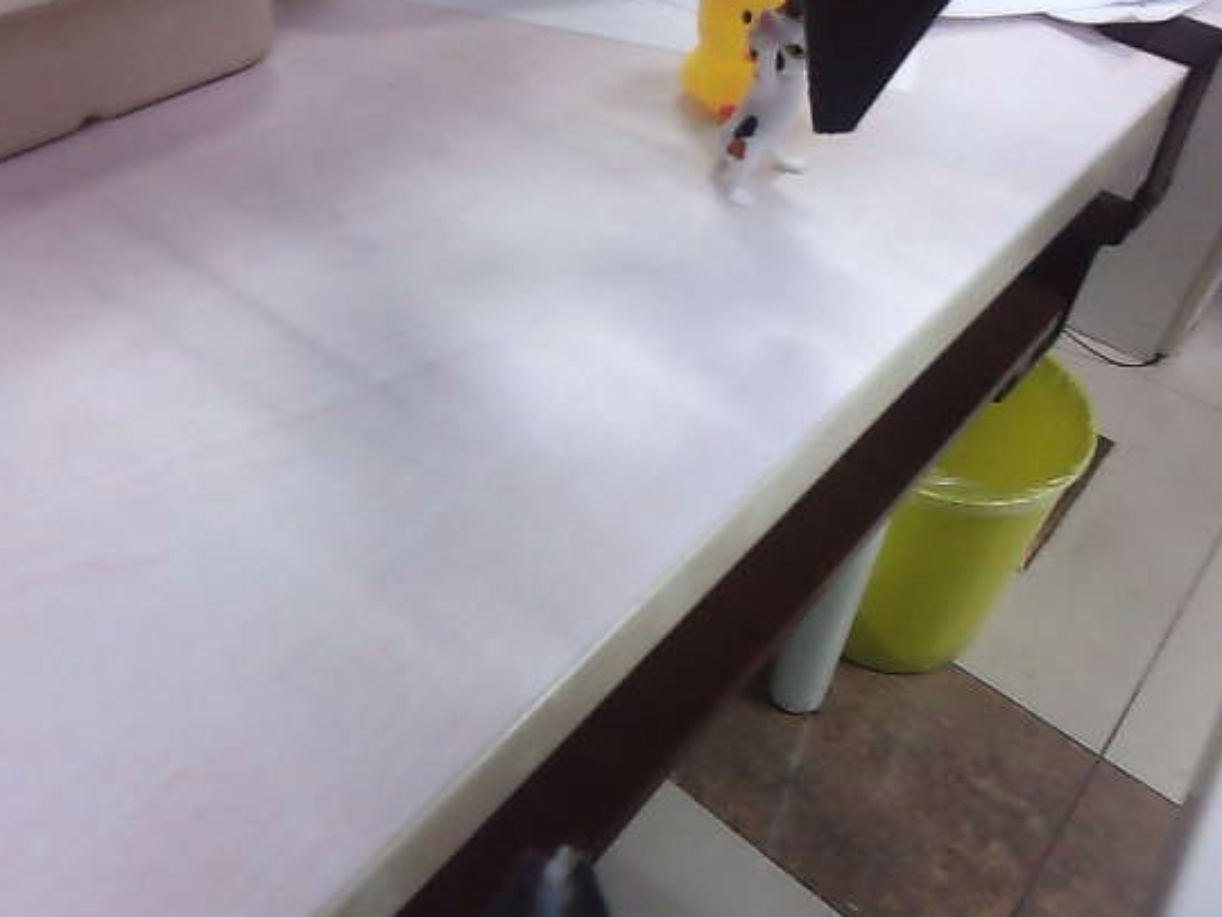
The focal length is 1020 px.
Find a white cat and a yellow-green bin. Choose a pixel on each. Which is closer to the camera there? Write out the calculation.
White cat: at (768, 112), depth ≈ 31.4 cm
Yellow-green bin: at (965, 526), depth ≈ 88.8 cm
Comparison: 31.4 < 88.8
Closer: white cat
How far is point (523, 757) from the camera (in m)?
0.20
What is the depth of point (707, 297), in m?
0.28
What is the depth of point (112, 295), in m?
0.27
